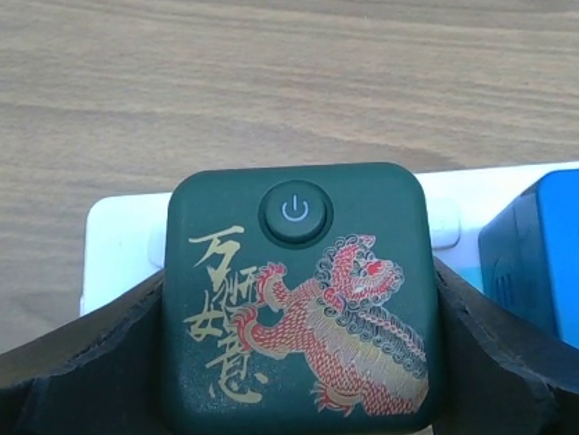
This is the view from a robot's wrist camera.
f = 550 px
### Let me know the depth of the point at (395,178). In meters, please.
0.108

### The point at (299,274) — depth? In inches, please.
4.1

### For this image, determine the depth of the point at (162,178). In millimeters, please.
201

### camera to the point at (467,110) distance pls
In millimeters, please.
193

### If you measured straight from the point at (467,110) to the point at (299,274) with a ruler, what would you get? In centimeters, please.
12.1

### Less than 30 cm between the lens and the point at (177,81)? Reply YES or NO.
YES

